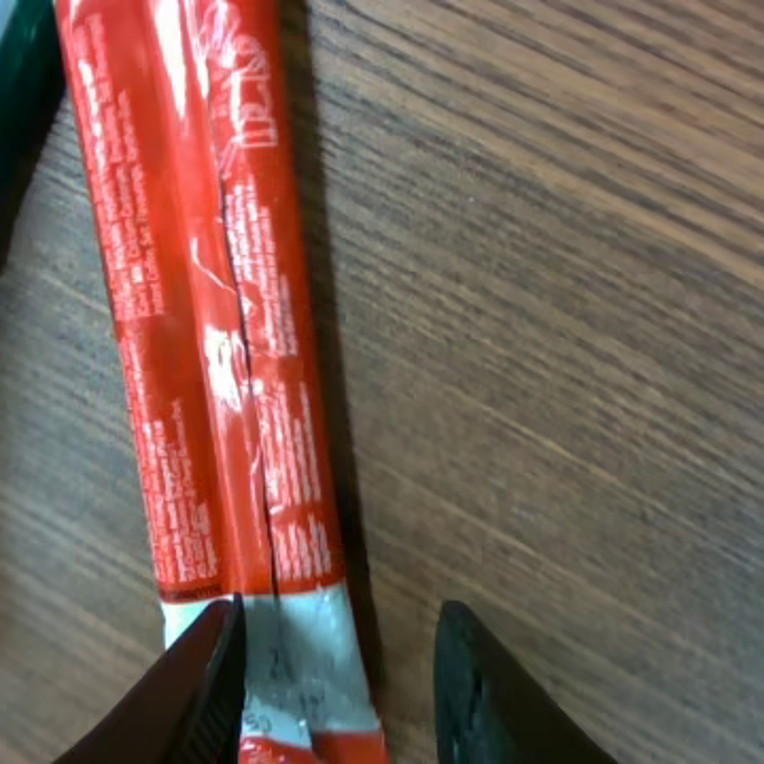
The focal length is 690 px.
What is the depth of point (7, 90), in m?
0.100
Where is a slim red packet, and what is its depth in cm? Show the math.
Position in the image: (172, 60)
Edge pixels: (128, 394), (315, 367)
Size in the image = √((315 - 128)² + (394 - 367)²) = 189 px
Real size ≈ 2.8 cm
Depth = focal length · real size / size in the image = 690 · 2.8 / 189 = 10.2 cm
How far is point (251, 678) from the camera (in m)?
0.102
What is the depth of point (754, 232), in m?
0.091
